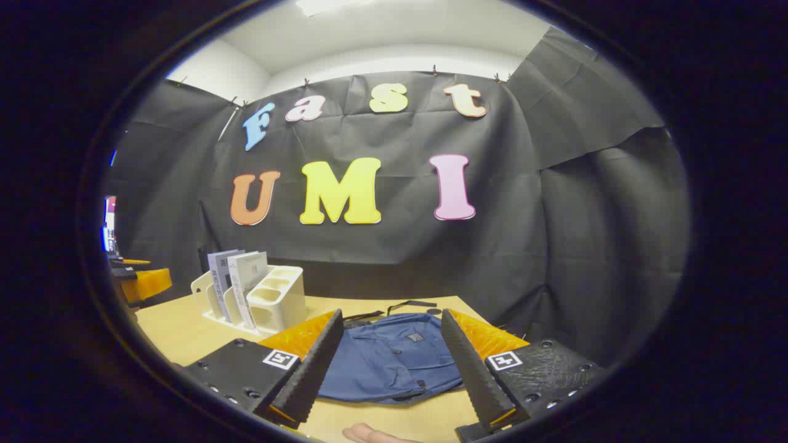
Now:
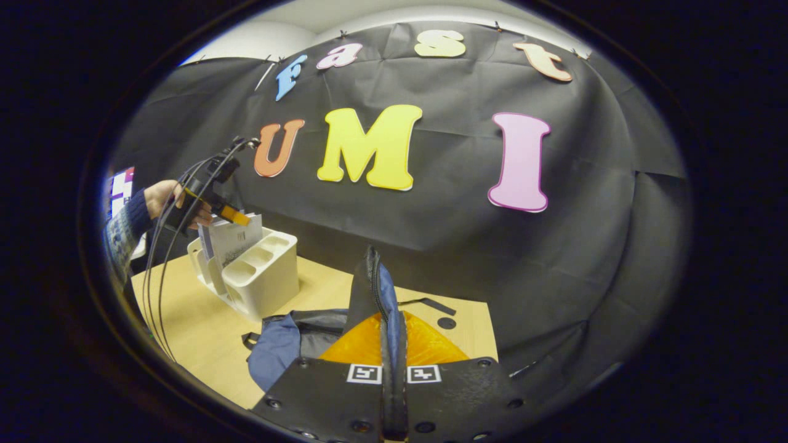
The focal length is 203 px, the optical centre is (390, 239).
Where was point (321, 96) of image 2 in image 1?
[293, 148]
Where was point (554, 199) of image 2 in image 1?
[481, 206]
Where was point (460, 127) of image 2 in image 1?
[408, 171]
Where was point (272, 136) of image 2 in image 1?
[247, 187]
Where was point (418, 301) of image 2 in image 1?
[405, 304]
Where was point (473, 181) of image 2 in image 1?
[422, 207]
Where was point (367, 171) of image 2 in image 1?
[344, 213]
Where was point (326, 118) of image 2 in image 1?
[303, 170]
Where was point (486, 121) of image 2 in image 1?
[425, 164]
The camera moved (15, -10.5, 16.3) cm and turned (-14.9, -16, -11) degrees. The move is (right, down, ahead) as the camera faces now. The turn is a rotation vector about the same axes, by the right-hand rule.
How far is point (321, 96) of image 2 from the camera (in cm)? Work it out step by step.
In image 1: (293, 148)
Lens distortion: too large to triangulate
Depth ≈ 59.1 cm
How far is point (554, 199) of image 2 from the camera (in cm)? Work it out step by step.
In image 1: (481, 206)
Lens distortion: too large to triangulate
Depth ≈ 38.8 cm
